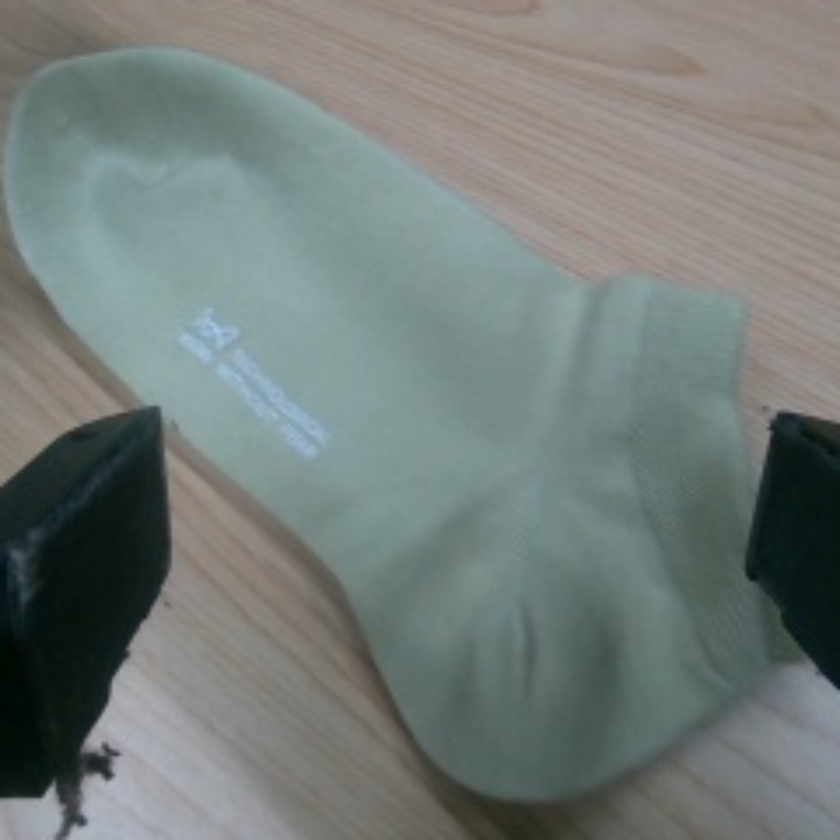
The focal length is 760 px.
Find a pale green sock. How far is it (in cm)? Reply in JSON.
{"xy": [463, 407], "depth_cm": 15.2}
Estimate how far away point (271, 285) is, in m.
0.171
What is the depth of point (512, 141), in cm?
19.4
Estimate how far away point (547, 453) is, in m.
0.145
